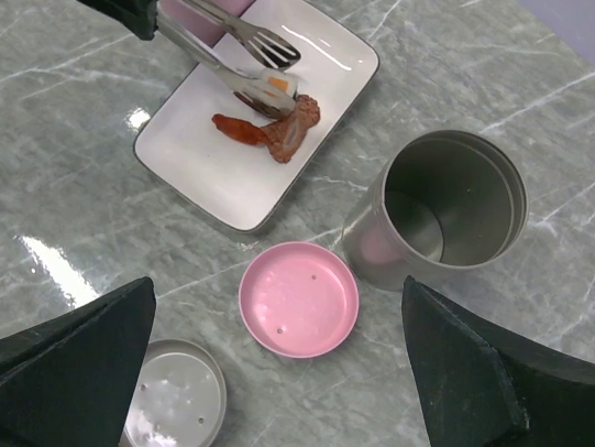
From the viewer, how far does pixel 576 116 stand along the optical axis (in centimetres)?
50.4

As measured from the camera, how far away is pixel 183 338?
0.414 metres

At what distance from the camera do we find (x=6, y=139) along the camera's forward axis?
44.8 centimetres

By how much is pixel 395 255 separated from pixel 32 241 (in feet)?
1.162

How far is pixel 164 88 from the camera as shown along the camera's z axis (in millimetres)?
475

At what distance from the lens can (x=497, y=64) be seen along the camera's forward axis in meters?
0.513

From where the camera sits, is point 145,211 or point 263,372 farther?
point 145,211

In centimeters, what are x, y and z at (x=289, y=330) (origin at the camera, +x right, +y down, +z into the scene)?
(-0.7, 10.2, 40.9)

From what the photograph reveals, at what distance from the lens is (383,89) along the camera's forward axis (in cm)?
49.4

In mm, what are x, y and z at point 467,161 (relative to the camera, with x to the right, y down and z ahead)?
(136, -50, 348)

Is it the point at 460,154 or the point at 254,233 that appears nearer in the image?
the point at 460,154

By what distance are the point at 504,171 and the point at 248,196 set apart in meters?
0.233

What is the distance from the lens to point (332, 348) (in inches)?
15.08

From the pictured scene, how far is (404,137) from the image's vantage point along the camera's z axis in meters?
0.482

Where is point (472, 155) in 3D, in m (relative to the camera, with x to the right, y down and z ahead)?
(0.136, -0.053, 0.340)

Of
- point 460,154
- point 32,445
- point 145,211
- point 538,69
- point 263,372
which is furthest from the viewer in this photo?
point 538,69

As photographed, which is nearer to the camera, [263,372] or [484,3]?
[263,372]

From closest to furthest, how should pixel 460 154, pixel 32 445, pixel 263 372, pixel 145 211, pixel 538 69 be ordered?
pixel 32 445 < pixel 460 154 < pixel 263 372 < pixel 145 211 < pixel 538 69

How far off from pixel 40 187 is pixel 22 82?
0.124m

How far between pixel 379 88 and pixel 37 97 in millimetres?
375

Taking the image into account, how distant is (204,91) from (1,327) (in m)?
0.305

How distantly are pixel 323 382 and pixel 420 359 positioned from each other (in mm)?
310

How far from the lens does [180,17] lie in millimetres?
420
